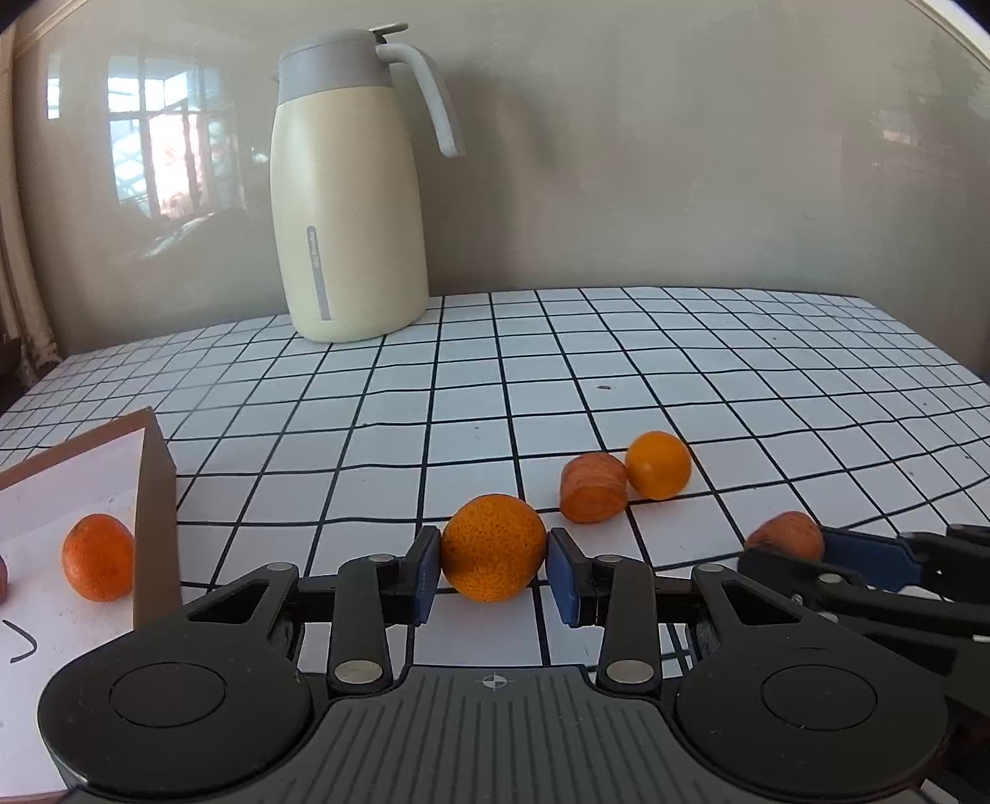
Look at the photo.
Side to side, the width of the dimpled round orange is about 31 mm.
